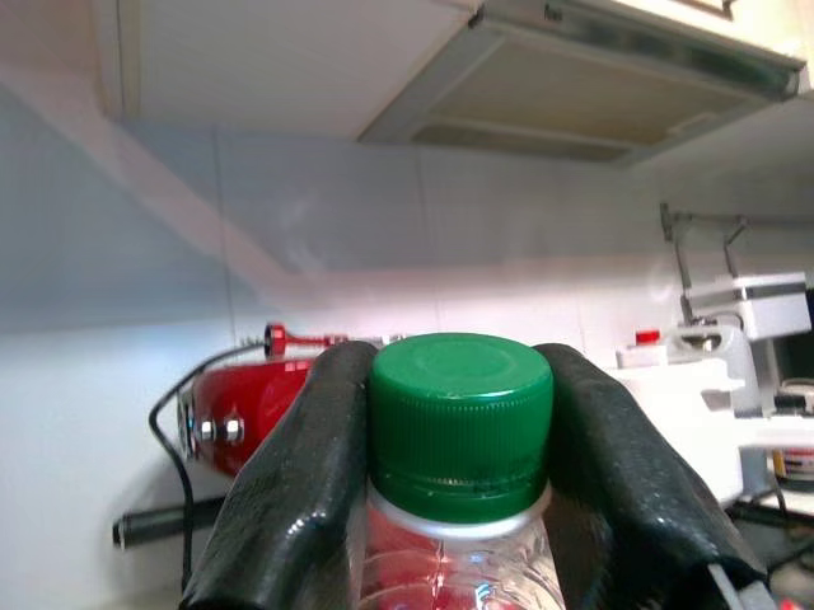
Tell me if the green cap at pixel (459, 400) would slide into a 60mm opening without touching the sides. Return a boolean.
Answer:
True
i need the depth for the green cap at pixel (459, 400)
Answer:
2.6in.
